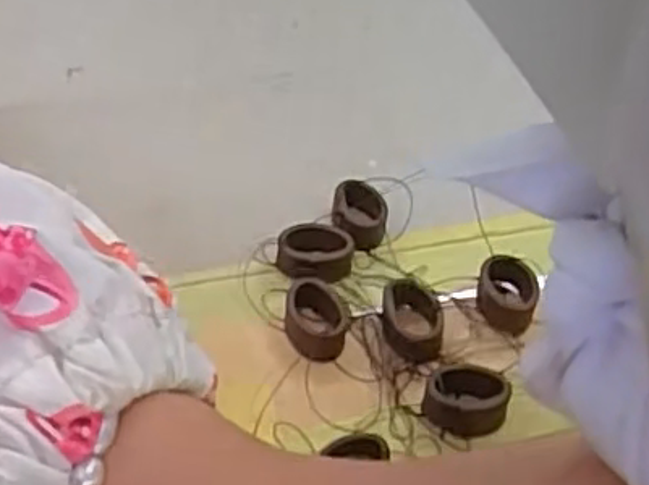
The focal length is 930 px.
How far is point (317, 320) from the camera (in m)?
0.24
